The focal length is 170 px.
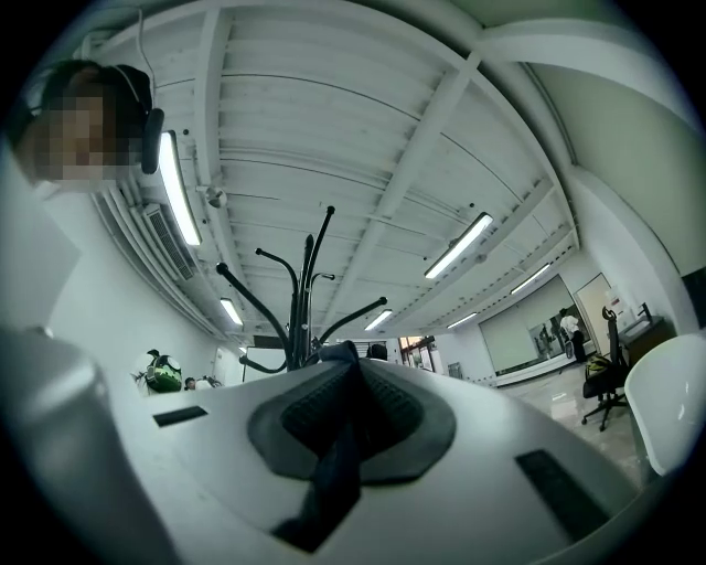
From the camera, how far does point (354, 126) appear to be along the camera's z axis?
3.646 feet

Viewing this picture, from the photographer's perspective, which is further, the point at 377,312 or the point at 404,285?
the point at 377,312

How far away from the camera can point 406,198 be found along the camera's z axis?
1.723 metres

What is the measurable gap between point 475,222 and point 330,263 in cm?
206.1

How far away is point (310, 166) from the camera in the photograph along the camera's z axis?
1365 millimetres

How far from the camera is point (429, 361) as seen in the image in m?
5.707

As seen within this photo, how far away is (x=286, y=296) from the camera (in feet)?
10.703

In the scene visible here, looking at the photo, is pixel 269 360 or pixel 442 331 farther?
pixel 442 331

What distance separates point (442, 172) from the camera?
147.6 cm

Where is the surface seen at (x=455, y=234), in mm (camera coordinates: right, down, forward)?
(1526, -659, 2223)

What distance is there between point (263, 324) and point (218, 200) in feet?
12.234

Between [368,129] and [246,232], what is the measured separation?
180.3 centimetres

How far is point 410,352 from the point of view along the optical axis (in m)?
5.641

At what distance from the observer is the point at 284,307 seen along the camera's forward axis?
3636 millimetres

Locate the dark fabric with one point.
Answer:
[337,443]

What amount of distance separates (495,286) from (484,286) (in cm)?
32.3

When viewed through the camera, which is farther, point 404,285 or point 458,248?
point 404,285

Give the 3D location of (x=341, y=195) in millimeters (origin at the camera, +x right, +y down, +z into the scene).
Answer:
(-124, -881, 1665)
